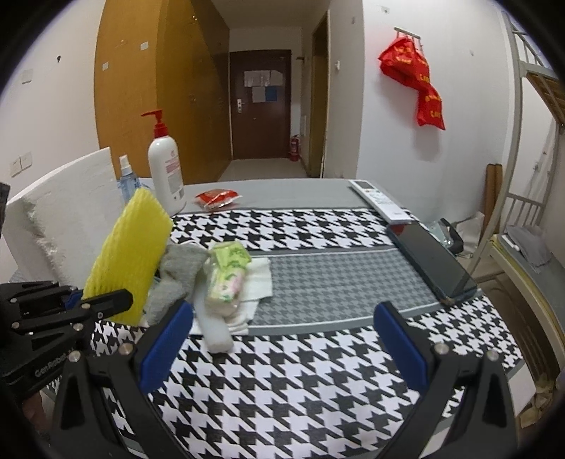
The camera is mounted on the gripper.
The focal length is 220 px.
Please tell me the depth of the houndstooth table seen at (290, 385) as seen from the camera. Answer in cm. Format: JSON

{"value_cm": 13.9}

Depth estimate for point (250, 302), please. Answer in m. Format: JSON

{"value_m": 0.206}

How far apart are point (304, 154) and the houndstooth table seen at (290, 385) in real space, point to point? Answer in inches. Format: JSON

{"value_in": 125.2}

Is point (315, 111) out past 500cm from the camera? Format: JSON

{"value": false}

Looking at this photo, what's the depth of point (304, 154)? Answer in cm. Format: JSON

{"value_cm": 299.3}

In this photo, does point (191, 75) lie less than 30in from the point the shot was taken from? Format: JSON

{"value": false}

